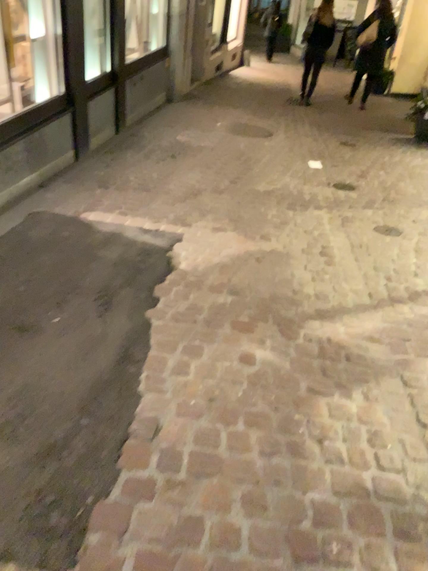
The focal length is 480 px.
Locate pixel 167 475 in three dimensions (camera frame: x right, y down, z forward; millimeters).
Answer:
(-136, 580, 1415)

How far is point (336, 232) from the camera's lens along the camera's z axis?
11.1 ft

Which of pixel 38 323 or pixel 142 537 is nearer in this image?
pixel 142 537

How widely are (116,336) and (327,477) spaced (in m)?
0.99

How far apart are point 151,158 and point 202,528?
3646 mm

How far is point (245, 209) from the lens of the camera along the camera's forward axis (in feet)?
11.7

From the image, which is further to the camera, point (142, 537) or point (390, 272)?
point (390, 272)

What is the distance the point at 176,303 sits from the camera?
2275 mm

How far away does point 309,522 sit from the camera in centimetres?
133

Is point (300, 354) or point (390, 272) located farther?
point (390, 272)

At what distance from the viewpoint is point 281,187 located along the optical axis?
4152 mm

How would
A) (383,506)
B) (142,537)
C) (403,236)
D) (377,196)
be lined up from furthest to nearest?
(377,196) > (403,236) > (383,506) > (142,537)

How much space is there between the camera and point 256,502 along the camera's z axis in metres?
1.37

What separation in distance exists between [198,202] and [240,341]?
172 centimetres

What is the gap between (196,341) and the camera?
6.65ft

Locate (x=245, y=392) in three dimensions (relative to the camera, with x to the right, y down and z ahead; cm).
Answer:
(12, 42, 178)

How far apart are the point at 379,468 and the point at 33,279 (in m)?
1.71

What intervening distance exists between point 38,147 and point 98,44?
1.66 metres

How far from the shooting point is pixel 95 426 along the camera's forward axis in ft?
5.10

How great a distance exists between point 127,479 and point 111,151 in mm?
3591

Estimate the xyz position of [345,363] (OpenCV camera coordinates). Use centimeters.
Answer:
(56, 36, 202)

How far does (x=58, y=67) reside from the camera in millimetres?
4148

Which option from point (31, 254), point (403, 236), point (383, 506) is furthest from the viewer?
point (403, 236)
